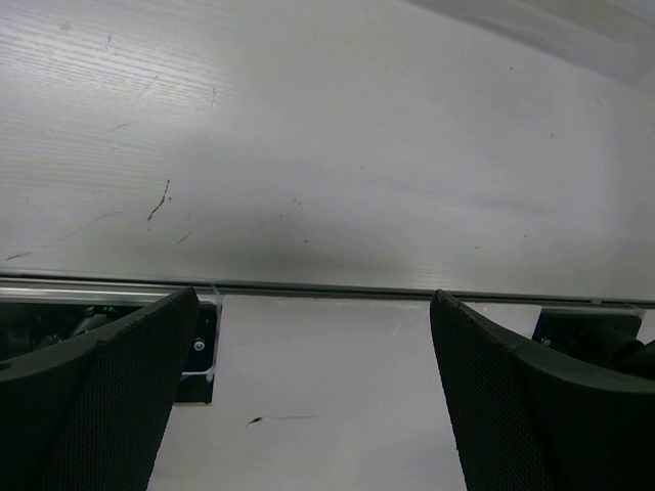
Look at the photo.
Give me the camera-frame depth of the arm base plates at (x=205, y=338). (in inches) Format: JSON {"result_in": 15.5}
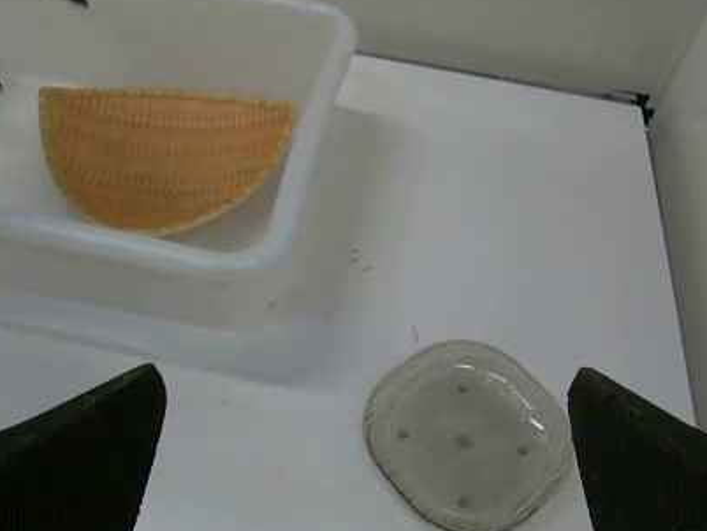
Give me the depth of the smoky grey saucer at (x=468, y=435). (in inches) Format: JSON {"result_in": 19.9}
